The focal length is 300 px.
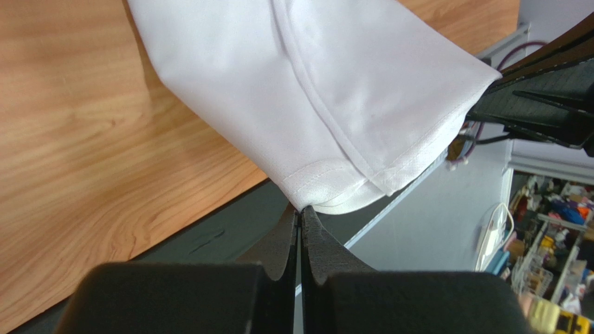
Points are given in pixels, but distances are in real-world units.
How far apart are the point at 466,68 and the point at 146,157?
214mm

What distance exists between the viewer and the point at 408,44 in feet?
0.698

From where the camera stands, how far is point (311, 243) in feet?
0.301

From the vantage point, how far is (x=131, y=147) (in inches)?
6.80

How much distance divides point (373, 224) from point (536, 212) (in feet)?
16.313

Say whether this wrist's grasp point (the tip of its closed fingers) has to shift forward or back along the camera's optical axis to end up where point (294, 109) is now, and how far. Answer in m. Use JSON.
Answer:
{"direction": "forward", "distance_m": 0.035}

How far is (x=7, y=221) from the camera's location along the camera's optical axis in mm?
144

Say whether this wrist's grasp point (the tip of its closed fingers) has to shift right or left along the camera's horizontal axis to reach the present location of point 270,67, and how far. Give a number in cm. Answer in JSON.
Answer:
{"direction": "left", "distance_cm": 1.9}

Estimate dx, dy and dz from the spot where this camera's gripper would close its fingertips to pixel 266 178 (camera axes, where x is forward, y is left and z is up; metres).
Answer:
(0.095, 0.027, 0.012)

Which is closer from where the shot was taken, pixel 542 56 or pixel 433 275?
pixel 433 275

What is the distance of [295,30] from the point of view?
8.19 inches

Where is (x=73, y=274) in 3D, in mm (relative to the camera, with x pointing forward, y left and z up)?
(168, 129, -59)

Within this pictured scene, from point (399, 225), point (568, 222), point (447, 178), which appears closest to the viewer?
point (399, 225)

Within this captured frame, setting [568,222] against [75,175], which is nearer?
[75,175]

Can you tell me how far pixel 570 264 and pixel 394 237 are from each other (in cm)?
476.5

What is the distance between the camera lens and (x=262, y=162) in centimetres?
15.4

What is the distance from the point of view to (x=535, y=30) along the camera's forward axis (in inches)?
23.10

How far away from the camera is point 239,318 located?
0.098 feet

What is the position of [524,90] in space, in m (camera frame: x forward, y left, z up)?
(0.194, -0.145, 0.052)

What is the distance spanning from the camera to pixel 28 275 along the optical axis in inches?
6.08

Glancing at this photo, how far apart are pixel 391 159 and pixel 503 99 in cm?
9.2

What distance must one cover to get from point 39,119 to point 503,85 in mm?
266

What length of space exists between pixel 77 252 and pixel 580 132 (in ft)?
1.031

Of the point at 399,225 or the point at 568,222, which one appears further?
the point at 568,222

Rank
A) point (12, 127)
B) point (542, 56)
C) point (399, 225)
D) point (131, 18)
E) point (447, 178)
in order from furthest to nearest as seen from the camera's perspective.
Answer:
point (447, 178) > point (399, 225) > point (542, 56) > point (131, 18) > point (12, 127)

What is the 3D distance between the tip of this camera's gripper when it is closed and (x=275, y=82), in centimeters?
8.7

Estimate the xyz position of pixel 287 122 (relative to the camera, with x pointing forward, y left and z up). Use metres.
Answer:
(0.176, 0.008, 0.028)
